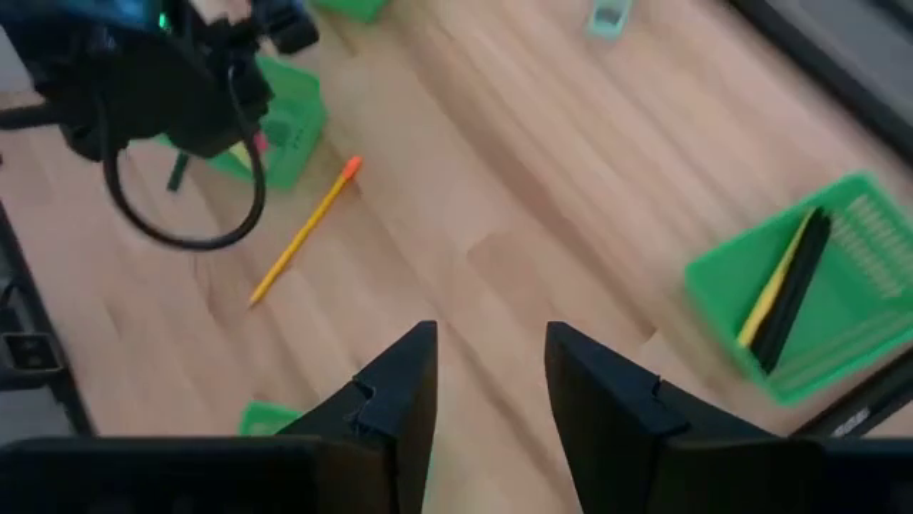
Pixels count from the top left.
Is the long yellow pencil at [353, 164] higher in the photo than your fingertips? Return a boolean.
True.
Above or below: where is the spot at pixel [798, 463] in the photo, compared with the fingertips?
In the photo, the spot at pixel [798, 463] is below the fingertips.
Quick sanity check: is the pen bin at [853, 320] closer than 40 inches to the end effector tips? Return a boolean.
True
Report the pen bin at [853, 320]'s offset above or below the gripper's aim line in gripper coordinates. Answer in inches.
It's 4.6 inches down in the gripper's frame.
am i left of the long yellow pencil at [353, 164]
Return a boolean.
False
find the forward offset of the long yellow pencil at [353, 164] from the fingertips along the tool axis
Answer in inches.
The long yellow pencil at [353, 164]: 14.1 inches.
